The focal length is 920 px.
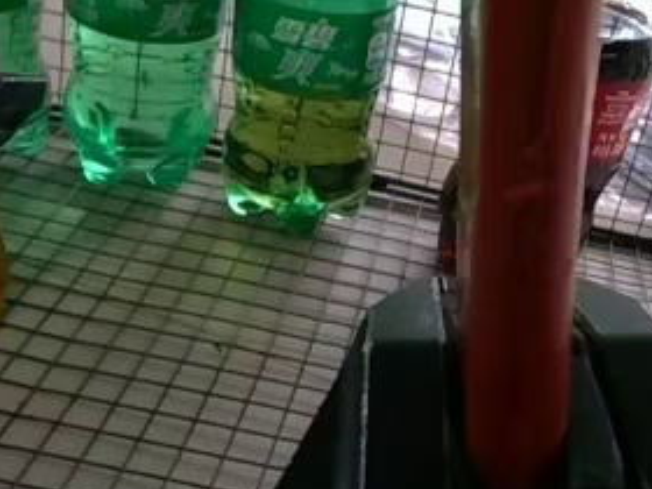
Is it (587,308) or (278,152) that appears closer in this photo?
(587,308)

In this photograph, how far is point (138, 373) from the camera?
0.944 feet

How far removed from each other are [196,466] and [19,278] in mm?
105

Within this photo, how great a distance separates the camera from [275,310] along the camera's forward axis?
0.329 meters

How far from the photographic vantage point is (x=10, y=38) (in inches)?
13.65

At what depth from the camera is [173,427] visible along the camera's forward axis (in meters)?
0.270

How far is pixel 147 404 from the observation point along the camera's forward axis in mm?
277

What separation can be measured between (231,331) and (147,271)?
4.4 centimetres

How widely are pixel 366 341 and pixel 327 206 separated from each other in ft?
0.940

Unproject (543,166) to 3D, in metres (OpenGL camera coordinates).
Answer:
(0.014, 0.005, -0.057)

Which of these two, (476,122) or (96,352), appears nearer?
(476,122)

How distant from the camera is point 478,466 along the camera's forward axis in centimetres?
6.6

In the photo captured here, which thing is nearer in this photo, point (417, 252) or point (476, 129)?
point (476, 129)

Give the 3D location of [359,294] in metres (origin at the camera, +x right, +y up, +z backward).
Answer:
(0.013, -0.019, -0.346)

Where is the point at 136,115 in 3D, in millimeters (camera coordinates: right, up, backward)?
(-71, 49, -354)

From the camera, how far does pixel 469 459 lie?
2.59 inches

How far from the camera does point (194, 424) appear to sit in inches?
10.68

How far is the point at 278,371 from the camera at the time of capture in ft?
0.980

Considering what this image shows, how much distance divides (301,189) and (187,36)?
71 mm

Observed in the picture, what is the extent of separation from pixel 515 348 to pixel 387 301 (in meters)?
0.024

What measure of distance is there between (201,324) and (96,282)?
0.135 feet
